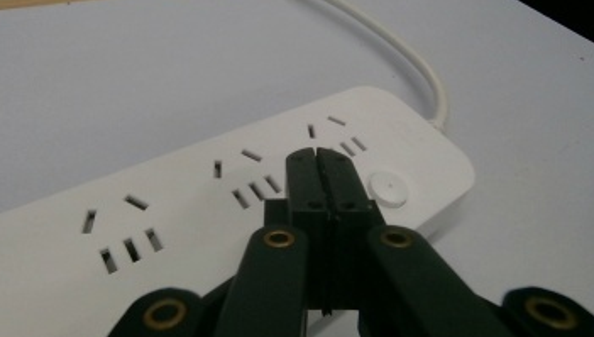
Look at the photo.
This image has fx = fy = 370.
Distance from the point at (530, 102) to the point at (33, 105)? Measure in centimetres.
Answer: 29.5 centimetres
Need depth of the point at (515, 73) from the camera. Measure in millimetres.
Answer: 275 millimetres
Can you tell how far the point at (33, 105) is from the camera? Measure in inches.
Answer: 6.5 inches
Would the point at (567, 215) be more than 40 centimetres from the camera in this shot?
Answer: no
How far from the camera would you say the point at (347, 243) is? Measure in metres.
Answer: 0.070 metres
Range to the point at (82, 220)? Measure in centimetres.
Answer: 10.2 centimetres
